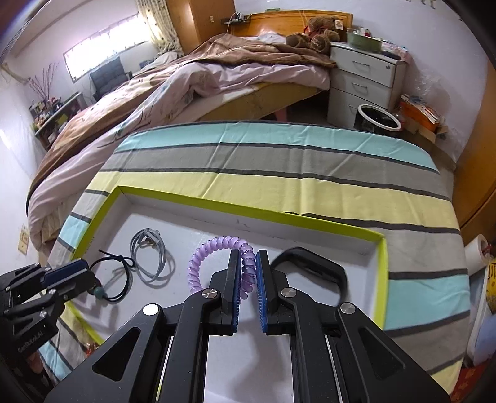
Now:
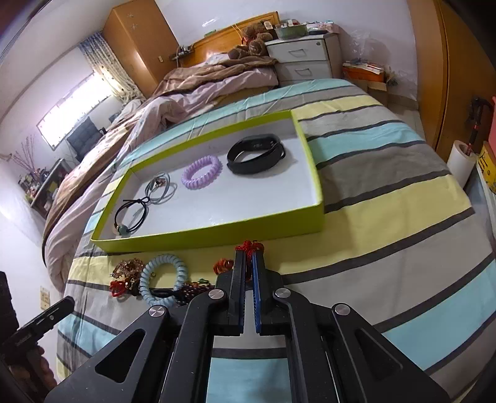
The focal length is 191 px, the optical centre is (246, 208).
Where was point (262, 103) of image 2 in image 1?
[329, 147]
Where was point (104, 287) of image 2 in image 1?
[79, 341]
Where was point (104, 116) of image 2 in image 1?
[135, 60]
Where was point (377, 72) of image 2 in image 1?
[432, 120]
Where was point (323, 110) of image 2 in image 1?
[405, 215]
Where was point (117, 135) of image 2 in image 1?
[140, 87]
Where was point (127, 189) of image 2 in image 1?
[111, 217]
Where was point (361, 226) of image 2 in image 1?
out of view
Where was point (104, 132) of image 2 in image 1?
[130, 76]
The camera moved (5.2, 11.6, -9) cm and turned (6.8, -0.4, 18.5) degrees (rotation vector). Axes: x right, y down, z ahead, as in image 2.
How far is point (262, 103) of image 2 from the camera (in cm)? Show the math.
In image 1: (329, 147)
Lens distortion: too large to triangulate
Depth ≈ 32.1 cm
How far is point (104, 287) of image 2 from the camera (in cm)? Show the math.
In image 1: (79, 341)
Lens distortion: too large to triangulate
Depth ≈ 17.8 cm
